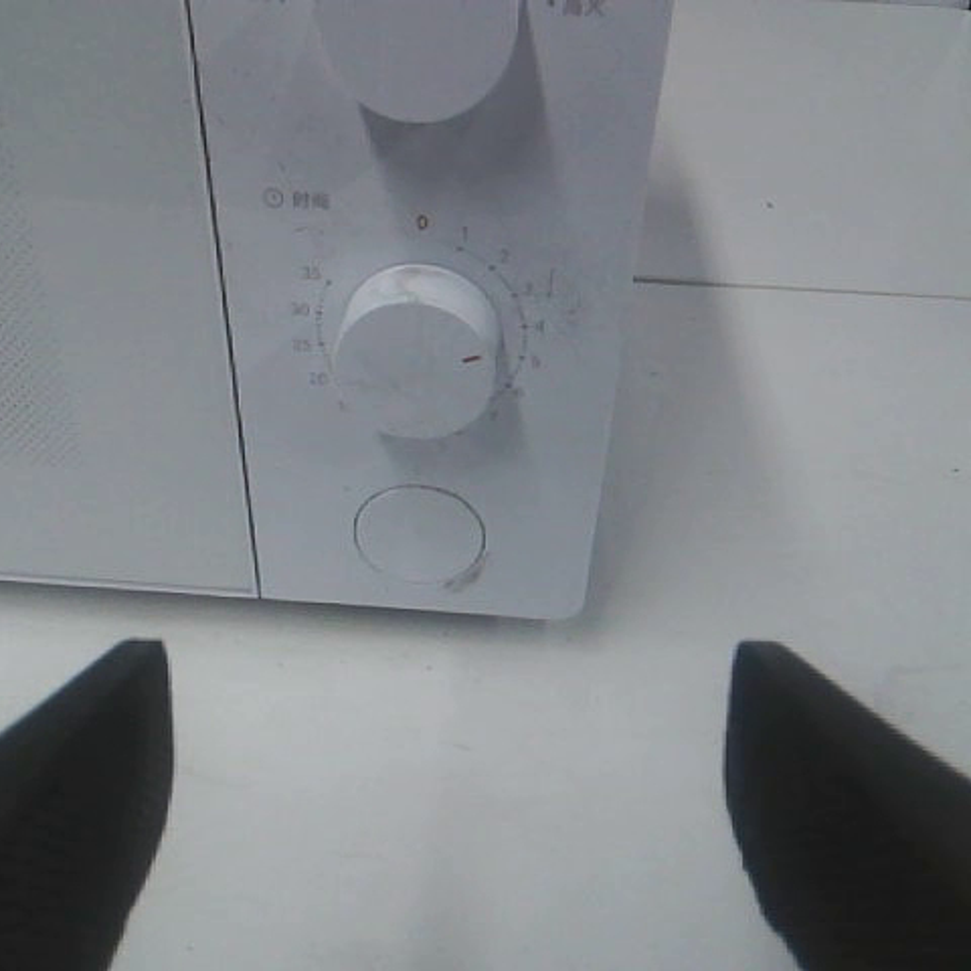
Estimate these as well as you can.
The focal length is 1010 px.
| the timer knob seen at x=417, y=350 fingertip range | 11.3 cm. |
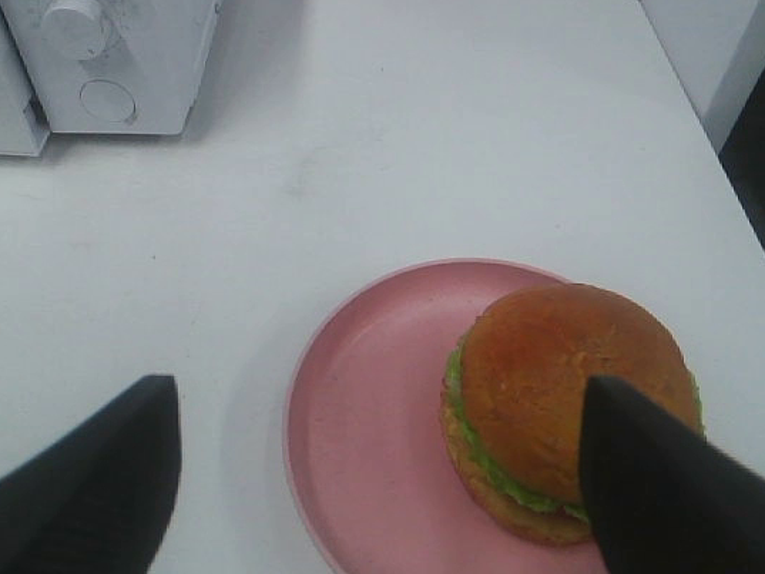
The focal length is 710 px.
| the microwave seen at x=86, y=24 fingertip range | 39.2 cm. |
